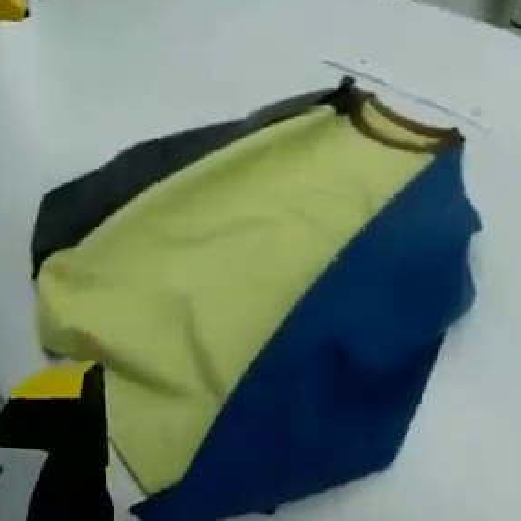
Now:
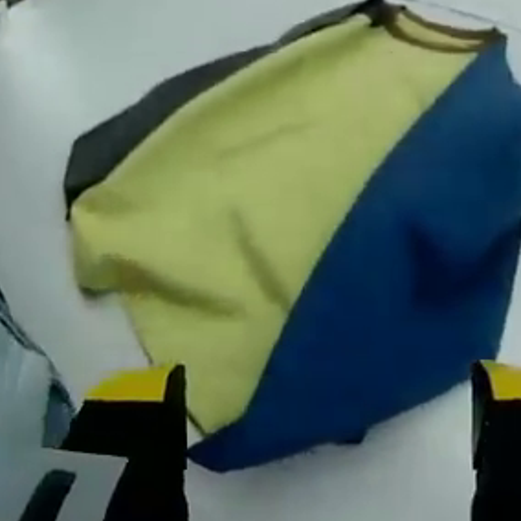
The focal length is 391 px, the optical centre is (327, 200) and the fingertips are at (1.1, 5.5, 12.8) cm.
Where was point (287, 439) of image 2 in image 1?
[215, 505]
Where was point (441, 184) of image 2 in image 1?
[372, 297]
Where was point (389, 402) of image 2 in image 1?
[301, 486]
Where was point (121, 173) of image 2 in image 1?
[87, 245]
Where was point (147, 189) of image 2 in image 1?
[110, 266]
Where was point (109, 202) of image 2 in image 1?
[74, 273]
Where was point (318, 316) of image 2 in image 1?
[248, 409]
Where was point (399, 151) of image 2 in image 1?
[340, 259]
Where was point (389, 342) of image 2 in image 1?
[304, 441]
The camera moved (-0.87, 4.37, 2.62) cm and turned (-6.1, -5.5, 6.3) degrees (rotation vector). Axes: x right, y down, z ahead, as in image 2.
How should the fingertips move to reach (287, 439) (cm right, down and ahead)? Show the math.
Same point in image 1: (215, 505)
Lens distortion: too large to triangulate
Depth ≈ 12.3 cm
Right of the camera ≈ -1.5 cm
Down from the camera ≈ 8.7 cm
From the fingertips = (right, down, depth) − fingertips = (-1.5, 8.7, 12.3) − (1.1, 5.5, 12.8) = (-2.6, 3.2, -0.5) cm
Would the fingertips close on that exact spot? no
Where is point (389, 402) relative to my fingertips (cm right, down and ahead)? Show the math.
Same point in image 1: (301, 486)
Lens distortion: too large to triangulate
Depth ≈ 14.1 cm
Right of the camera ≈ 2.5 cm
Down from the camera ≈ 8.2 cm
From the fingertips = (right, down, depth) − fingertips = (2.5, 8.2, 14.1) − (1.1, 5.5, 12.8) = (1.4, 2.7, 1.3) cm
Would the fingertips close on that exact spot? no
